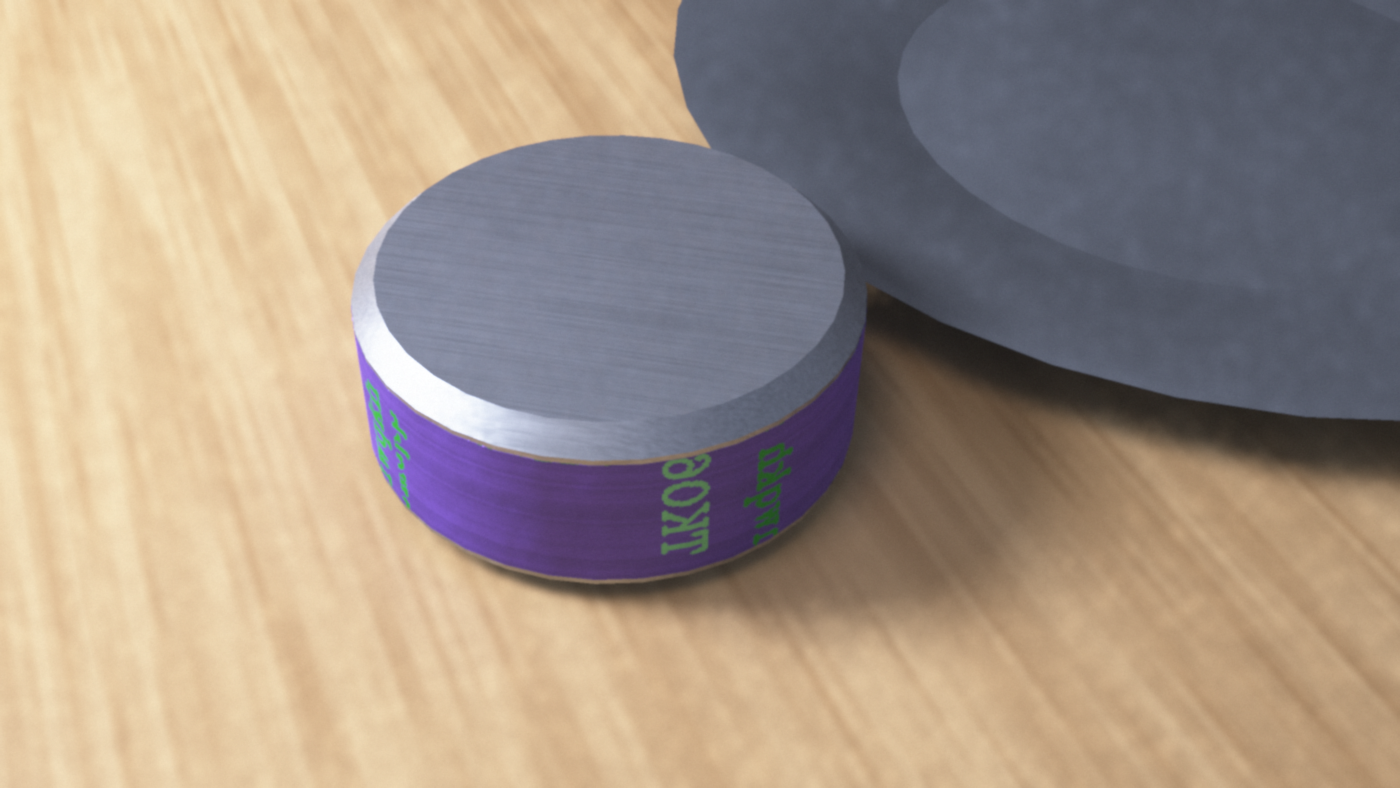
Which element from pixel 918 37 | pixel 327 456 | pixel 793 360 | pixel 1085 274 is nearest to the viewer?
pixel 793 360

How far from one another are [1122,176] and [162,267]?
0.199 m

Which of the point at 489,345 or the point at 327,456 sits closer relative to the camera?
the point at 489,345

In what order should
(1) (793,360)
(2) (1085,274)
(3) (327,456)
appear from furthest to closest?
1. (2) (1085,274)
2. (3) (327,456)
3. (1) (793,360)

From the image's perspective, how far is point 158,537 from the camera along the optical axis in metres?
0.260

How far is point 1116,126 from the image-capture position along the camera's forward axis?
1.159 ft

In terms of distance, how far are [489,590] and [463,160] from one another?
12.4cm

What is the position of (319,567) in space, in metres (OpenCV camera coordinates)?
(-0.061, 0.028, 0.256)

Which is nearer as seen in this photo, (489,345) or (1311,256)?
(489,345)

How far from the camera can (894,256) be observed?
0.977 ft

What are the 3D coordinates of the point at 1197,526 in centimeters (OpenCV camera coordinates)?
(8.4, 2.2, 26.8)

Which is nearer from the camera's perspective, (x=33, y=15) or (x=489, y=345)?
(x=489, y=345)

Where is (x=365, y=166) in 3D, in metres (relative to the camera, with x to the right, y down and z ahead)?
(-0.072, -0.049, 0.342)

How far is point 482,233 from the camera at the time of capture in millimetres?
266

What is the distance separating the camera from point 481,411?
235mm

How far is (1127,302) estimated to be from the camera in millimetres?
296

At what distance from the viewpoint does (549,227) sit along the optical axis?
10.54 inches

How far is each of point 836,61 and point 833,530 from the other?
139mm

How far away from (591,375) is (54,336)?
120mm

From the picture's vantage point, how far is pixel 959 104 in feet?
1.177

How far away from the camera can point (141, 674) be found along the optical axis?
0.786 feet

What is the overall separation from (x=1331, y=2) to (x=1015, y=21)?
0.083 meters

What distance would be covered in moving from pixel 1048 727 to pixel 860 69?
0.178 meters
